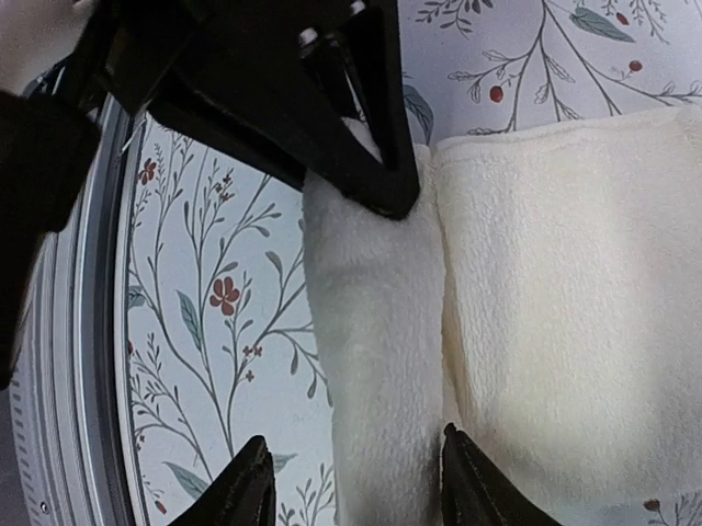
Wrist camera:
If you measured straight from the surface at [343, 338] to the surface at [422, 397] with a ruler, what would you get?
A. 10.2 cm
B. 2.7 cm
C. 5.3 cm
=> B
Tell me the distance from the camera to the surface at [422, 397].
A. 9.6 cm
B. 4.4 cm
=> A
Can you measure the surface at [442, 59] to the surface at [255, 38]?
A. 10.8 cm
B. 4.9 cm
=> A
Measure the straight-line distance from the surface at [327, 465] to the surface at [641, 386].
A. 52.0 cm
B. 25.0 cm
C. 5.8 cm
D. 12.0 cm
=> D
